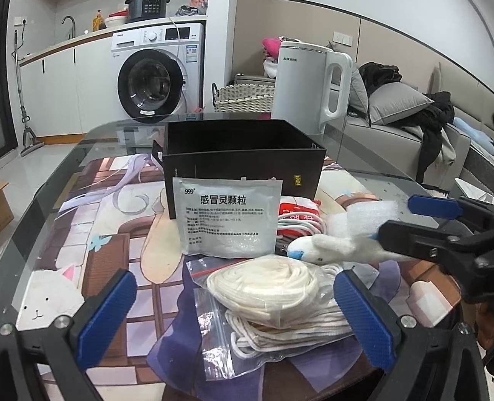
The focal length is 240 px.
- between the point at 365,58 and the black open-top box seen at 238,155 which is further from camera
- The point at 365,58
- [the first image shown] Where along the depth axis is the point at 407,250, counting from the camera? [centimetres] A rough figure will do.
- Approximately 11 cm
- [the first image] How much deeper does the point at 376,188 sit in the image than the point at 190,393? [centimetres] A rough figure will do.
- Approximately 24 cm
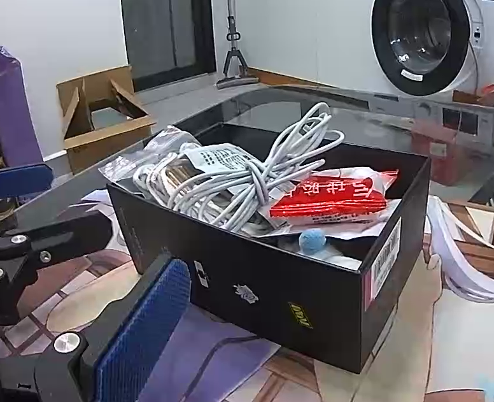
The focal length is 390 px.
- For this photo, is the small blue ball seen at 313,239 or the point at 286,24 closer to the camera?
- The small blue ball seen at 313,239
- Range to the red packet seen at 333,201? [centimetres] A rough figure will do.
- Approximately 20 cm
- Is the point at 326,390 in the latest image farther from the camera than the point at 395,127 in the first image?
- No
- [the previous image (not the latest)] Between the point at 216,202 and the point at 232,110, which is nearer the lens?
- The point at 216,202
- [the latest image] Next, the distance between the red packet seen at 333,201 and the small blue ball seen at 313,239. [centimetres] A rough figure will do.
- Approximately 3 cm
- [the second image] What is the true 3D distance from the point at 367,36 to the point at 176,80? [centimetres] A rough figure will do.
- Approximately 131 cm
